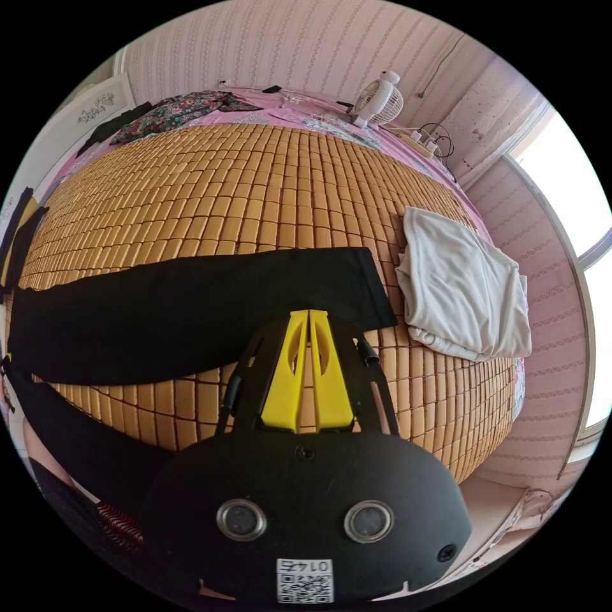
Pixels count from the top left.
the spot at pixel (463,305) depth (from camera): 19.7 cm
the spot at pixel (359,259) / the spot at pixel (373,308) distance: 7.0 cm
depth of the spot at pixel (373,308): 20.8 cm
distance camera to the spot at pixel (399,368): 19.5 cm
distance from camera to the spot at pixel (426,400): 19.0 cm
